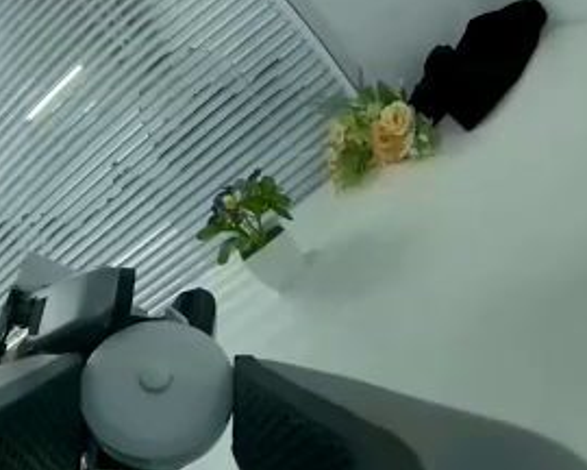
[request] From the camera, how far is the round pale-grey tape measure, in centimetres?
[reply] 8.2cm
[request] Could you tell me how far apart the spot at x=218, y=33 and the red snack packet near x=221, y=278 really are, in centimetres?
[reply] no red snack packet in this image
